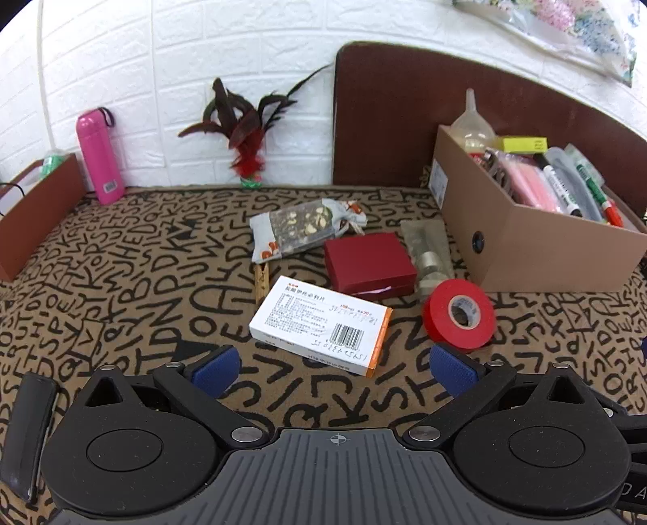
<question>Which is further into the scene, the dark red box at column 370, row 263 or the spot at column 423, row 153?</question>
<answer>The spot at column 423, row 153.</answer>
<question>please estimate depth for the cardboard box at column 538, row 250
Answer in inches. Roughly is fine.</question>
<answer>11 inches.</answer>
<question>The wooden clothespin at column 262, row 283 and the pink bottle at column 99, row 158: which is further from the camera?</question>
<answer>The pink bottle.</answer>
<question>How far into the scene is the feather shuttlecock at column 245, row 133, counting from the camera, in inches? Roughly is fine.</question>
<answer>13 inches.</answer>
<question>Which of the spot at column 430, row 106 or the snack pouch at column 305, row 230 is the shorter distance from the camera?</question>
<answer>The snack pouch at column 305, row 230.</answer>
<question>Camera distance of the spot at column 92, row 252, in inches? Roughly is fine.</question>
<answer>14 inches.</answer>
